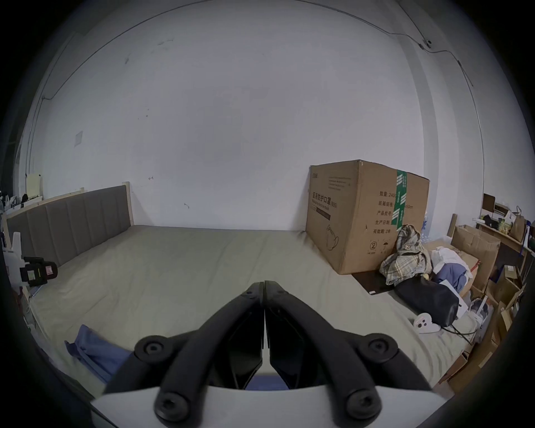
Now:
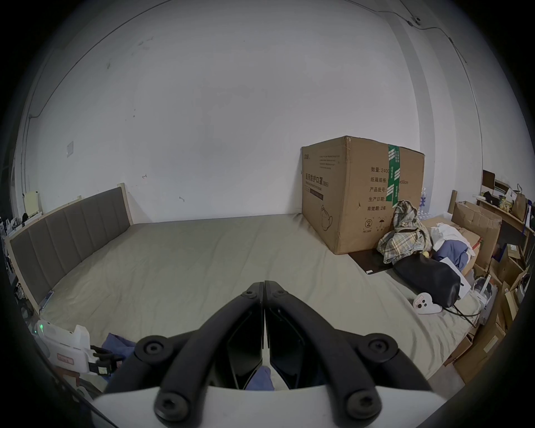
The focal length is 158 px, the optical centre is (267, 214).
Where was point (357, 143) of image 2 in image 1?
[369, 167]
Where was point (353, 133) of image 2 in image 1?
[364, 157]
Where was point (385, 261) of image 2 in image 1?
[388, 282]
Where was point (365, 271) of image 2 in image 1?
[368, 291]
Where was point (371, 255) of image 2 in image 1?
[373, 277]
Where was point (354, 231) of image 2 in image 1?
[359, 253]
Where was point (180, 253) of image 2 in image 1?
[183, 261]
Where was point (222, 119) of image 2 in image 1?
[235, 131]
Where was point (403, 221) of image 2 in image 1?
[406, 244]
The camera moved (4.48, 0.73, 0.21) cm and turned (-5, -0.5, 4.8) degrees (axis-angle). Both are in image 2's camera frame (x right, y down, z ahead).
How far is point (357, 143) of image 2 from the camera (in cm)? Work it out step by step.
Match in image 1: (369, 167)
Lens distortion: too large to triangulate
Depth by eye ≈ 49.8 cm
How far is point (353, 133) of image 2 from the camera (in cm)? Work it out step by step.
Match in image 1: (364, 157)
Lens distortion: too large to triangulate
Depth by eye ≈ 104.1 cm
